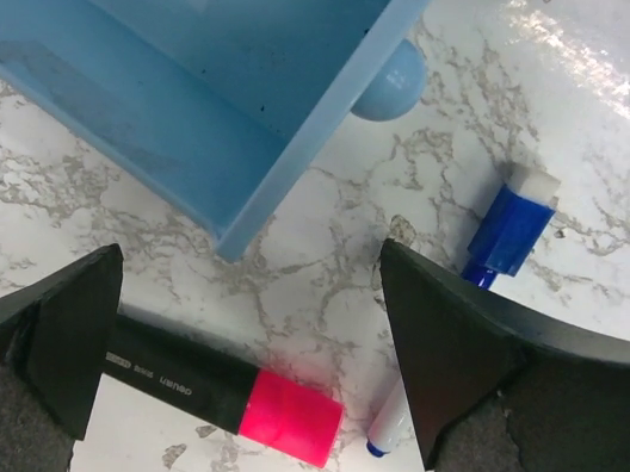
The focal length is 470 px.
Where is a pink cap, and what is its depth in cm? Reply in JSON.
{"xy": [291, 418], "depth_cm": 15.9}
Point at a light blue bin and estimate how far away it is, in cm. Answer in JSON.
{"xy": [204, 41], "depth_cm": 14.5}
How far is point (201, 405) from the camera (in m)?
0.166
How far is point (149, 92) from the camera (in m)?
0.115
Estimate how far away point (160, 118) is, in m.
0.106
